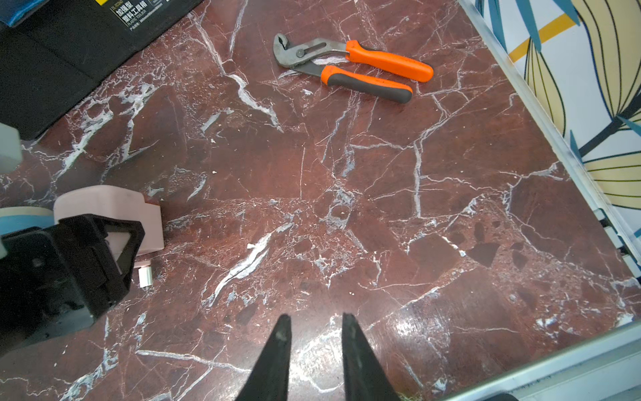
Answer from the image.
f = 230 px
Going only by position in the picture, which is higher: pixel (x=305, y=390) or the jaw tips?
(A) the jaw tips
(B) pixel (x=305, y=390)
(A)
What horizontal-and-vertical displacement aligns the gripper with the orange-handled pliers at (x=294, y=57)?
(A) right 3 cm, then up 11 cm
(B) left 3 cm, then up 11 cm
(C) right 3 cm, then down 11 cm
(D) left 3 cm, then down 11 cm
(B)
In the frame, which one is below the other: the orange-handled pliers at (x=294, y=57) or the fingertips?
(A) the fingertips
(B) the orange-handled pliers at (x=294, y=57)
(A)
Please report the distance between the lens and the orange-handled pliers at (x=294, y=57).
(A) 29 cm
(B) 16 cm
(A)
